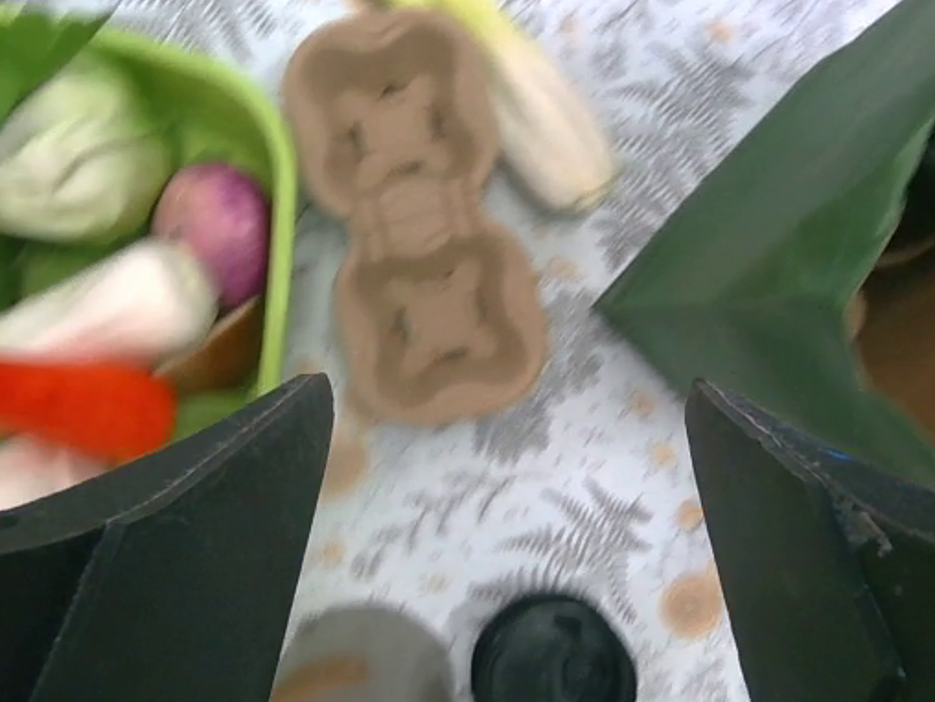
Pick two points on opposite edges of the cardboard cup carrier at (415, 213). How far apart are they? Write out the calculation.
Physical span ≈ 21.3 cm
Edge pixels: (370, 17), (462, 419)
Span in the image = √((462 − 370)² + (419 − 17)²) = 412 px
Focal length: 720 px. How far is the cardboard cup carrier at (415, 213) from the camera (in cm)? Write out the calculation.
Depth = focal length × physical span / span in the image = 720 × 21.3 / 412 = 37.2 cm
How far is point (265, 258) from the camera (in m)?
0.368
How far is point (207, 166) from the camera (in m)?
0.373
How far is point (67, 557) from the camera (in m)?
0.062
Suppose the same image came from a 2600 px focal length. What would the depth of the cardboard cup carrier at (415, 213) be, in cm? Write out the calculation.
Depth = focal length × physical span / span in the image = 2600 × 21.3 / 412 = 134.4 cm
